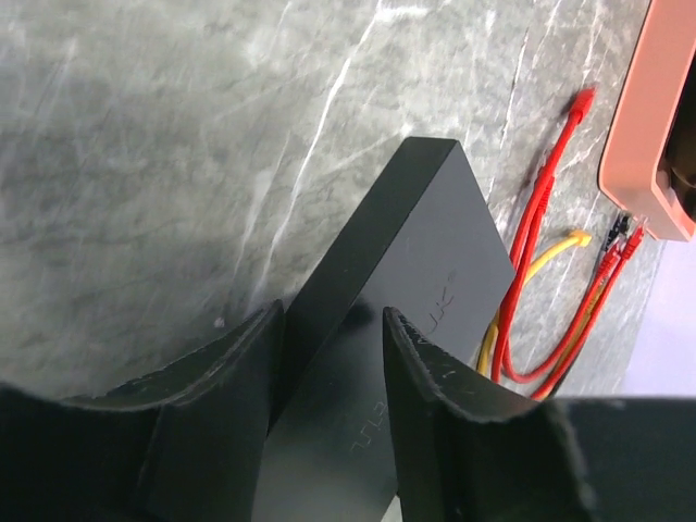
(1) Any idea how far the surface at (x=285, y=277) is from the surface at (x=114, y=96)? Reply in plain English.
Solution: The segment joining the surface at (x=285, y=277) and the surface at (x=114, y=96) has a length of 0.076 m.
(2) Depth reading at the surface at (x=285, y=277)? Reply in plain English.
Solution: The image puts the surface at (x=285, y=277) at a depth of 0.153 m.
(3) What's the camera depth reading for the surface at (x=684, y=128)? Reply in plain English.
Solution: The surface at (x=684, y=128) is at a depth of 0.402 m.
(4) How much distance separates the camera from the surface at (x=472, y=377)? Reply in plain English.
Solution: The image puts the surface at (x=472, y=377) at a depth of 0.085 m.
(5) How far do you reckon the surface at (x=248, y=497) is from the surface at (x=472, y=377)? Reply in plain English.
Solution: From the surface at (x=248, y=497) to the surface at (x=472, y=377) it is 0.071 m.
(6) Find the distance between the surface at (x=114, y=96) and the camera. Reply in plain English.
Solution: Seen from the camera, the surface at (x=114, y=96) lies at a depth of 0.102 m.
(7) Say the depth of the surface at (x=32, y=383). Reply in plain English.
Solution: The distance from the camera to the surface at (x=32, y=383) is 0.105 m.
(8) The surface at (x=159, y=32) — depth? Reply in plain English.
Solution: Along the camera's viewing axis, the surface at (x=159, y=32) is 0.105 m out.
